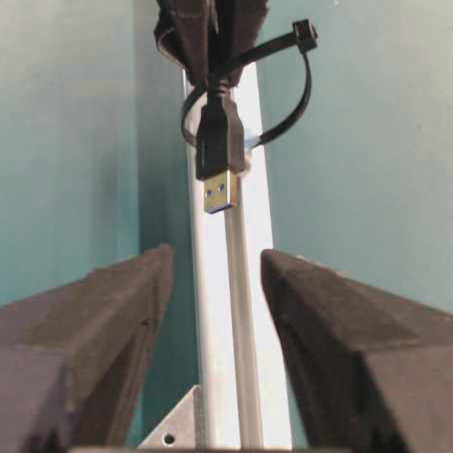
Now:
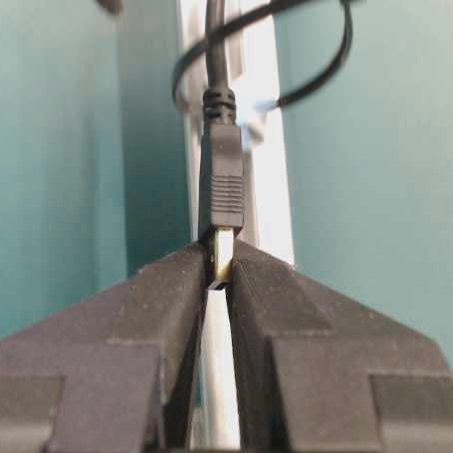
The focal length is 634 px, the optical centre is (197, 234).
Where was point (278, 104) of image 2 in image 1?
[261, 139]
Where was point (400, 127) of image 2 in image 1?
[361, 169]
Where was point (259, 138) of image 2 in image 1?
[246, 169]
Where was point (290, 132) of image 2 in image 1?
[273, 172]
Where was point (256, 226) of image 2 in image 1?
[246, 234]
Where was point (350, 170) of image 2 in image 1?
[322, 201]
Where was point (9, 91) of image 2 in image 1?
[51, 138]
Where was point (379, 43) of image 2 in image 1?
[342, 105]
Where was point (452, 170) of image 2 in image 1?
[403, 202]
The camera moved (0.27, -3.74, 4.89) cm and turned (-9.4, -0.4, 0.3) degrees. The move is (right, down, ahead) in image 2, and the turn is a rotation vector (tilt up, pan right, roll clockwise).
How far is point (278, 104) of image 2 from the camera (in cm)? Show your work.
In image 1: (261, 139)
Lens distortion: small
Corrected for the turn = (261, 139) rotated by (9.4, 0.4, -0.3) degrees = (267, 28)
Disparity in y = 28 − 104 = -76 px
Pixels from centre = 28 − 234 = -206 px
Depth = (focal length × move down − pixels from centre × move ahead) / disparity = (634 × (-3.74) − (-206) × 4.89) / (-76) = (-2371.16 − (-1007.34)) / (-76) = -1363.82 / (-76) = 17.9 cm
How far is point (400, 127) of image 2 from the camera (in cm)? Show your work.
In image 1: (361, 169)
Lens distortion: small
Corrected for the turn = (361, 169) rotated by (9.4, 0.4, -0.3) degrees = (370, 60)
Disparity in y = 60 − 127 = -67 px
Pixels from centre = 60 − 234 = -174 px
Depth = (focal length × move down − pixels from centre × move ahead) / disparity = (634 × (-3.74) − (-174) × 4.89) / (-67) = (-2371.16 − (-850.86)) / (-67) = -1520.3 / (-67) = 22.7 cm
